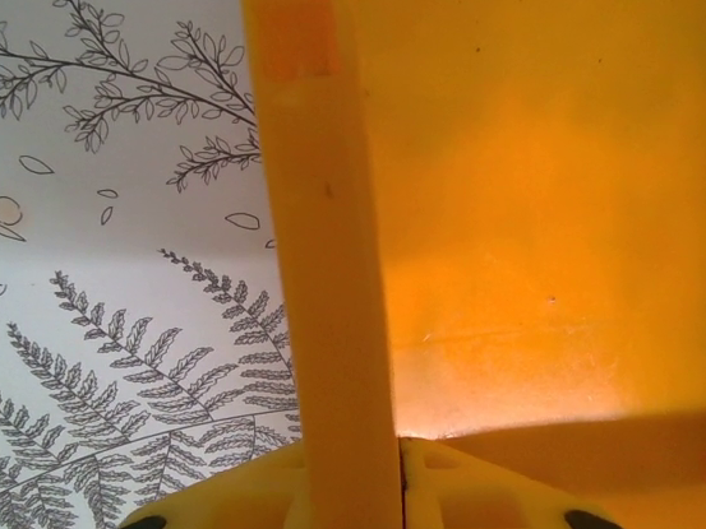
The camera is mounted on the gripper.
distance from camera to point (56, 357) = 13.3 centimetres
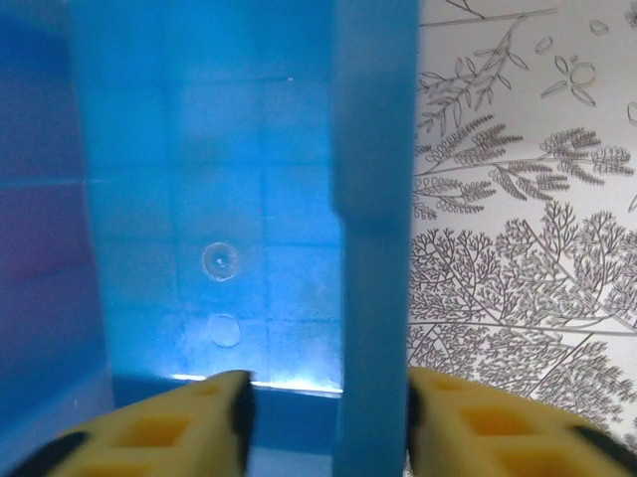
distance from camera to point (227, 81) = 15.9 centimetres
